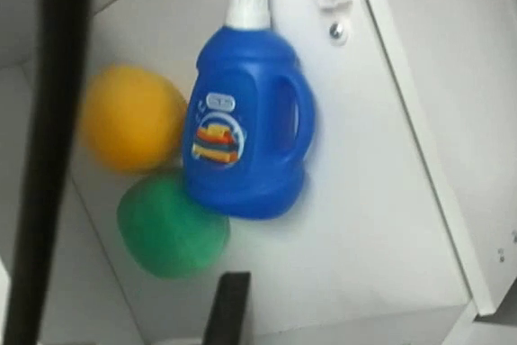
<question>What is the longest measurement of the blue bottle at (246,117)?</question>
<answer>close to 10.6 centimeters</answer>
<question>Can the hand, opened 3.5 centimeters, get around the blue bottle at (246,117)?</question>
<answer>no</answer>
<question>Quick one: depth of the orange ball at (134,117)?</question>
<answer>About 37.2 centimeters from the camera.</answer>
